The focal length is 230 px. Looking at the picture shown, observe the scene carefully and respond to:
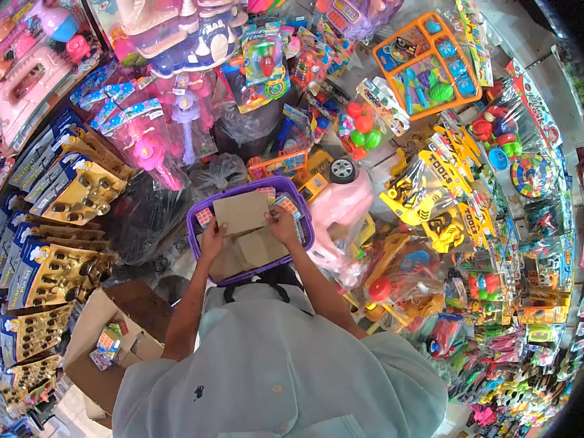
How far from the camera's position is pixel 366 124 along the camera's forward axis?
0.689 meters

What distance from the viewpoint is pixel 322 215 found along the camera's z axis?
1.127m

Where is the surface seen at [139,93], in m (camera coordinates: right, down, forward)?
(-0.362, -0.311, 0.391)

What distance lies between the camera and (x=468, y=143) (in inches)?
24.47

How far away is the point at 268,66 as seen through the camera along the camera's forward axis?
0.496 meters

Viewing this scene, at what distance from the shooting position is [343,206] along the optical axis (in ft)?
3.734

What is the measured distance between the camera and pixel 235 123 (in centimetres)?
91.3

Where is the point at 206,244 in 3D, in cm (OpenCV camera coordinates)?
(-24.3, 7.2, 60.9)

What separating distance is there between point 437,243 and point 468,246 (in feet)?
0.578

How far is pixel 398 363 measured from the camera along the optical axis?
247 millimetres

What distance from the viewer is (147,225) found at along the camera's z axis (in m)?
0.927

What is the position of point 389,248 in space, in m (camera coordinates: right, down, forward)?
(0.605, 0.179, 1.293)

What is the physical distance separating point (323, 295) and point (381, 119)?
0.563 metres

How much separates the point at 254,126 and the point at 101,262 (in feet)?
2.771

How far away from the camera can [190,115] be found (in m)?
0.491

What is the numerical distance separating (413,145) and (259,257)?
28.91 inches

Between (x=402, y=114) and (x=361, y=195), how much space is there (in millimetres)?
595

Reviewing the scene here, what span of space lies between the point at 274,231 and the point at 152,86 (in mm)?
528
